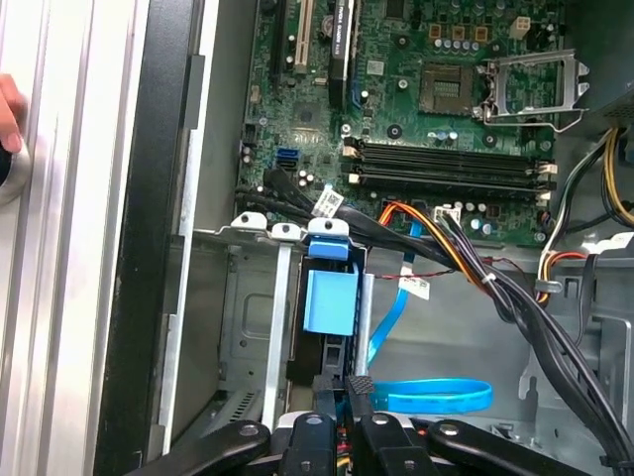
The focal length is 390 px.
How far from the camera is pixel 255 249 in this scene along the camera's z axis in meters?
0.320

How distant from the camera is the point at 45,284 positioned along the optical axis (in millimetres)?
335

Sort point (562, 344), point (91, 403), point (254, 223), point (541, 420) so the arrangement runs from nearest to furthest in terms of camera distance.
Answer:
point (254, 223), point (562, 344), point (541, 420), point (91, 403)

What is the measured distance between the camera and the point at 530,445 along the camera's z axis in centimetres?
29.3

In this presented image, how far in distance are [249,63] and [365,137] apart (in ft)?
0.362

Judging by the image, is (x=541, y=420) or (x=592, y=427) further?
(x=541, y=420)

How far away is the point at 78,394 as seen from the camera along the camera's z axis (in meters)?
0.329

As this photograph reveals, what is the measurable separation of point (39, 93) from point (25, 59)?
35 mm

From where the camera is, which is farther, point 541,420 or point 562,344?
point 541,420

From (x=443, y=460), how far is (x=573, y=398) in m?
0.130

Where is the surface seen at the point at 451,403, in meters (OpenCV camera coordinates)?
(0.057, 0.067, 0.163)

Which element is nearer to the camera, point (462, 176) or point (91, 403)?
point (462, 176)

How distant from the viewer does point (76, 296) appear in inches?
13.14

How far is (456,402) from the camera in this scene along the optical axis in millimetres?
163

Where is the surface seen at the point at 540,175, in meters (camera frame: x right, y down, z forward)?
(0.170, -0.051, 0.294)

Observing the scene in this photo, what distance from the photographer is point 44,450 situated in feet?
1.074

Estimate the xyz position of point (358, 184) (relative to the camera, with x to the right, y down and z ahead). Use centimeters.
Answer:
(3.4, -4.5, 30.6)

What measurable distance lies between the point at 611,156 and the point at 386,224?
17.3 cm

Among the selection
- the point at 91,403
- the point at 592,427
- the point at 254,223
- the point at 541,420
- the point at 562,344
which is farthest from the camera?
the point at 91,403

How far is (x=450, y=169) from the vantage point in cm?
30.1

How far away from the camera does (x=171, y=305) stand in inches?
6.22

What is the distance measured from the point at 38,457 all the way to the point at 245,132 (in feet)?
1.054

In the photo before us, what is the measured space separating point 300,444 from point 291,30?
0.309 meters
